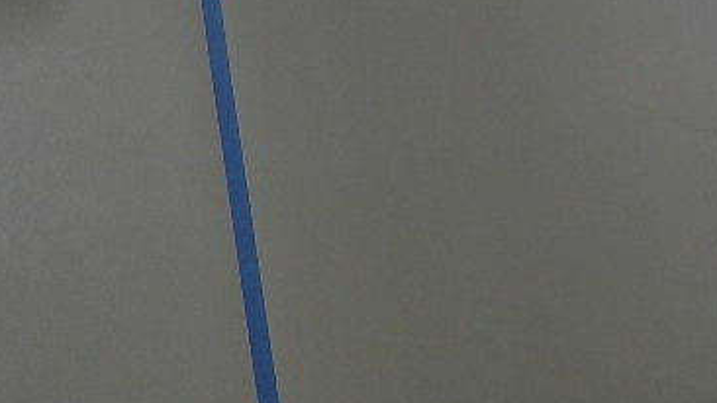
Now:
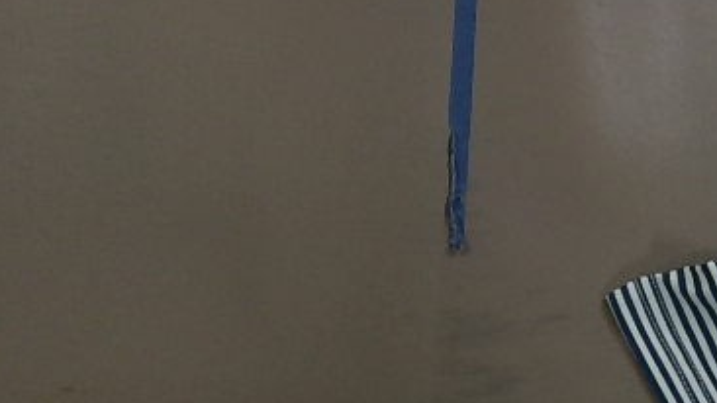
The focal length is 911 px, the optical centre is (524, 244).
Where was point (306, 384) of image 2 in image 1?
out of view
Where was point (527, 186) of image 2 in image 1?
out of view
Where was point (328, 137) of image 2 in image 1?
out of view
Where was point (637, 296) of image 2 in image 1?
out of view
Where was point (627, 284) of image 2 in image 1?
out of view
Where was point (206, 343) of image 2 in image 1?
out of view
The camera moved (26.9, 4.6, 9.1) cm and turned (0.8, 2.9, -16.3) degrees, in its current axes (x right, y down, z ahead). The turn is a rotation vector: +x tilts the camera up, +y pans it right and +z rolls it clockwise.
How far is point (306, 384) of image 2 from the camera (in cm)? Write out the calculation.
In image 1: out of view, so can't triangulate
Estimated depth: about 36.5 cm
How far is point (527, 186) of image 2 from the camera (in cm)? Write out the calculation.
In image 1: out of view, so can't triangulate
Estimated depth: about 39.9 cm
